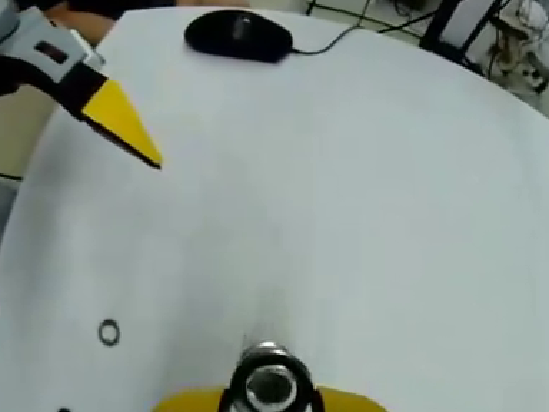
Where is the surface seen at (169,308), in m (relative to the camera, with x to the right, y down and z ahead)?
(-0.071, 0.067, 0.186)

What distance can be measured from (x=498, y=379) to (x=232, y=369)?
9.27 inches

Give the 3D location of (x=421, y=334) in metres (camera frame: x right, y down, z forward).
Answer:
(0.112, 0.091, 0.194)

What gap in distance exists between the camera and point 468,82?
32.0 cm

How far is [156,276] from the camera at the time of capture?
19.4cm

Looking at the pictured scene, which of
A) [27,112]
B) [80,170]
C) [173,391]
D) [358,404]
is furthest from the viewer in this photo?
[27,112]

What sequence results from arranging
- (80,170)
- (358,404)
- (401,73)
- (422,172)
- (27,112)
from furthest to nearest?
(27,112), (401,73), (422,172), (80,170), (358,404)

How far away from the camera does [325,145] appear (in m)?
0.25

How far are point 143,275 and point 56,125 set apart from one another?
190 millimetres

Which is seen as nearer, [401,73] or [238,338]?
[238,338]

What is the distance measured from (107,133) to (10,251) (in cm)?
17.9

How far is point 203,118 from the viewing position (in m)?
0.25

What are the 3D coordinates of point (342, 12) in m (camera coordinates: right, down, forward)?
(0.402, -1.155, 1.489)

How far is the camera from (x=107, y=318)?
178 millimetres

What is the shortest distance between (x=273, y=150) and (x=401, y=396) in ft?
0.70

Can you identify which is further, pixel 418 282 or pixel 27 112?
pixel 27 112

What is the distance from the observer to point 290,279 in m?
0.20

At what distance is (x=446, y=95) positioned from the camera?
0.980 ft

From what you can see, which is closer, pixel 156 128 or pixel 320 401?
pixel 320 401

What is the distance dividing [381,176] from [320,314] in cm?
12.2

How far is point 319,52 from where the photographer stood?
0.30 meters

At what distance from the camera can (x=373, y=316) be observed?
19.6 centimetres

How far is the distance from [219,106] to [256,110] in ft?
0.11
